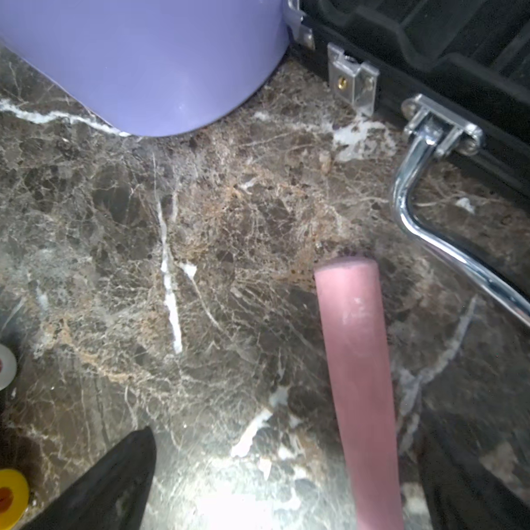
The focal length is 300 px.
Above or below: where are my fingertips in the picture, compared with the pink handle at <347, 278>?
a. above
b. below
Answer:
b
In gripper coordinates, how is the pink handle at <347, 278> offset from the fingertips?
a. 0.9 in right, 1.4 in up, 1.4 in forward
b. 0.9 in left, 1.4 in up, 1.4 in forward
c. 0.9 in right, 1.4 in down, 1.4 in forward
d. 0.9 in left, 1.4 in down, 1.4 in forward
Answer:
a
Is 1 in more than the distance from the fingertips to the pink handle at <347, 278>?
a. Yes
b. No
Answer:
b
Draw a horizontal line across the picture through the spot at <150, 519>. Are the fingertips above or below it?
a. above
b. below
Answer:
a
